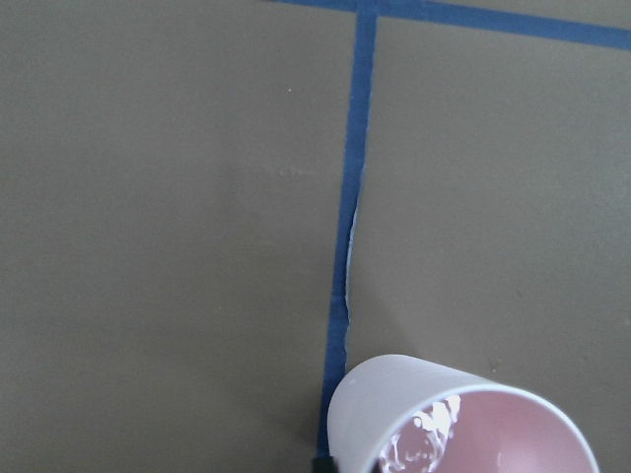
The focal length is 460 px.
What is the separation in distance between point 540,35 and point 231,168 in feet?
0.527

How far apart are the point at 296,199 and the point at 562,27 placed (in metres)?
0.154

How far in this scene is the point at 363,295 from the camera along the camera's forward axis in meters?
0.210

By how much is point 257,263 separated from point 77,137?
96 millimetres

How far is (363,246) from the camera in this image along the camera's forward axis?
211 mm

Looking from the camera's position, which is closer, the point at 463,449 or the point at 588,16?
the point at 463,449

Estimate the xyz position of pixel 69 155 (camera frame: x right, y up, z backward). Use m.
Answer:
(-0.108, 0.037, -0.201)

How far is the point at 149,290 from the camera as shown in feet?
0.665

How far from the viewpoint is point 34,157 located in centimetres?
19.9

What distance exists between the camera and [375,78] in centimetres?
21.2

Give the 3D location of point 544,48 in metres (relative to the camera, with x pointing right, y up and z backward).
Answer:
(0.110, 0.091, -0.219)

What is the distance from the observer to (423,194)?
0.700 feet

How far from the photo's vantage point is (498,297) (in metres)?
0.216

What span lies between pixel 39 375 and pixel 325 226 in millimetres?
141

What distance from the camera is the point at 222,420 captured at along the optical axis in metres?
0.205

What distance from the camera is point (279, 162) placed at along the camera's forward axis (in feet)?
0.682

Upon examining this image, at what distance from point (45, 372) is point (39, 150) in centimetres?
9.7

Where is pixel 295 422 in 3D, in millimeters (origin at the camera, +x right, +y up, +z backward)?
(-9, -83, -207)

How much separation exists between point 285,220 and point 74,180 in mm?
94
